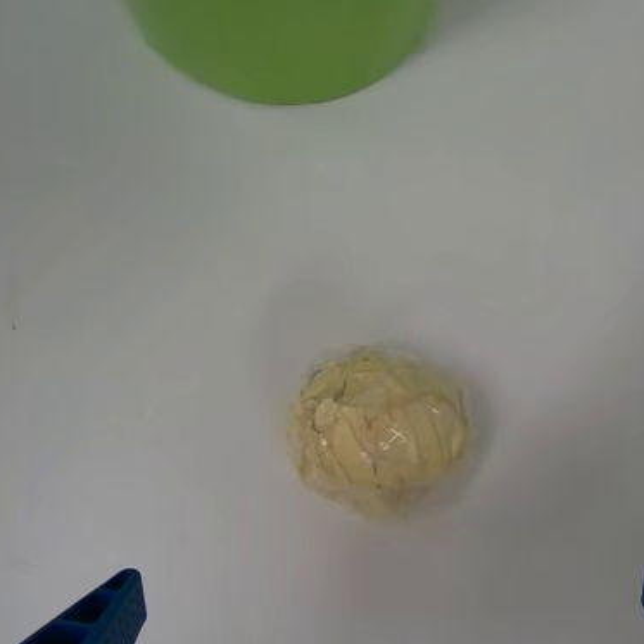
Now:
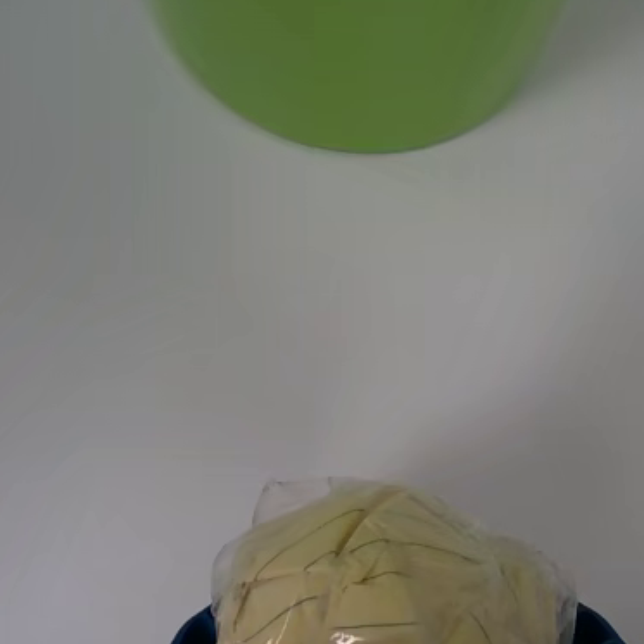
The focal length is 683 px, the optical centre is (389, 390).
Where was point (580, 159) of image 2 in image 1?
[464, 95]
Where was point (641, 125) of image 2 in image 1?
[514, 64]
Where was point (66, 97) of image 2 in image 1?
[68, 79]
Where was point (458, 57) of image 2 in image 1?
[345, 24]
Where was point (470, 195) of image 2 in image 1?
[377, 130]
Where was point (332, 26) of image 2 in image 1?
[247, 10]
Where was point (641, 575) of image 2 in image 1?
[515, 401]
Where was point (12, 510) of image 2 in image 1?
[54, 374]
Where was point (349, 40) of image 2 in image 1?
[261, 19]
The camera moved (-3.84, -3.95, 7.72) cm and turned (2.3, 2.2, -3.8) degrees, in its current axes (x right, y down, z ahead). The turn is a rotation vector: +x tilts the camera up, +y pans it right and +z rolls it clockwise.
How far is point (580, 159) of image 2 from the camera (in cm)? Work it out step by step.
In image 1: (464, 95)
Lens distortion: small
Corrected for the turn = (464, 95) rotated by (-2.3, -2.2, 3.8) degrees = (455, 133)
Shift in x = 455 - 580 = -125 px
Pixels from centre = 455 - 389 = 66 px
Depth = (focal length · move right - pixels from centre · move ahead) / shift = (683 · (-3.84) - 66 · 7.72) / (-125) = (-2622.72 - 509.52) / (-125) = -3132.24 / (-125) = 25.1 cm
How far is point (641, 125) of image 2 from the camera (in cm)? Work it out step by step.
In image 1: (514, 64)
Lens distortion: small
Corrected for the turn = (514, 64) rotated by (-2.3, -2.2, 3.8) degrees = (505, 107)
Shift in x = 505 - 641 = -136 px
Pixels from centre = 505 - 389 = 116 px
Depth = (focal length · move right - pixels from centre · move ahead) / shift = (683 · (-3.84) - 116 · 7.72) / (-136) = (-2622.72 - 895.52) / (-136) = -3518.24 / (-136) = 25.9 cm
